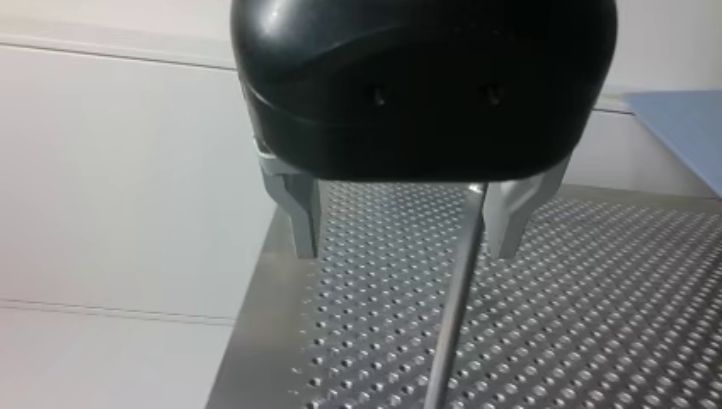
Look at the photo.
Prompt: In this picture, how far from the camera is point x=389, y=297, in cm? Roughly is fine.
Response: Roughly 43 cm

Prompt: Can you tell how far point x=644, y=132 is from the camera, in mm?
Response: Roughly 1169 mm

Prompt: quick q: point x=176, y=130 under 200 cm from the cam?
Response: Yes

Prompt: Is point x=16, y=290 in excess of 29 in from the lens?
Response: Yes

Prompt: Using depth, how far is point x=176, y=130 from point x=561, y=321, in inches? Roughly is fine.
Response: Roughly 39 in

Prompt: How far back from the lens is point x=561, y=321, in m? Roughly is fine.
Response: Roughly 0.43 m

